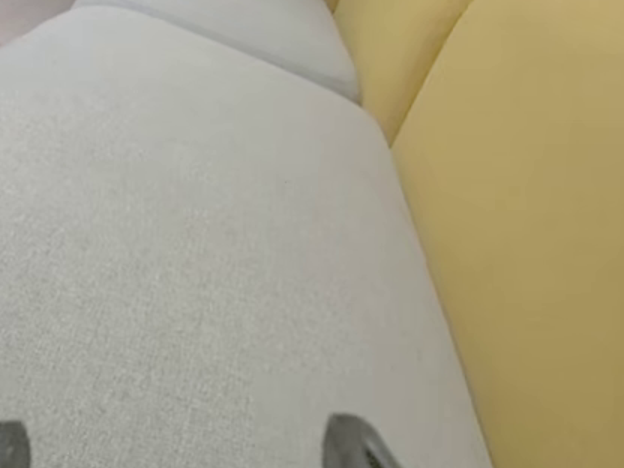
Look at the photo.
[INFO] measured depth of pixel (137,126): 29.4 in
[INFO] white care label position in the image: Can't see any white care label
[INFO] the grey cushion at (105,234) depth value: 20.7 in
